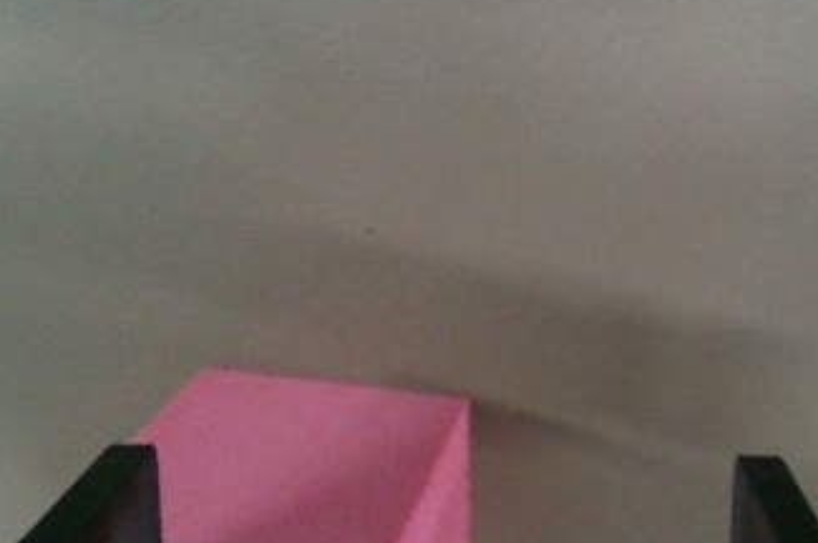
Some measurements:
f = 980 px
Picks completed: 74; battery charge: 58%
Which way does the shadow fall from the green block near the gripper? The block is pink, not green.
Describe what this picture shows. A pink block-like object sits on a plain grayish-beige surface near the bottom of the view, with two dark gripper tips at the lower edges.
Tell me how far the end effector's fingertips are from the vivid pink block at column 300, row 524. ~2.5 cm
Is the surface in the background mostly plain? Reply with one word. Yes
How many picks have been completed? 74 picks
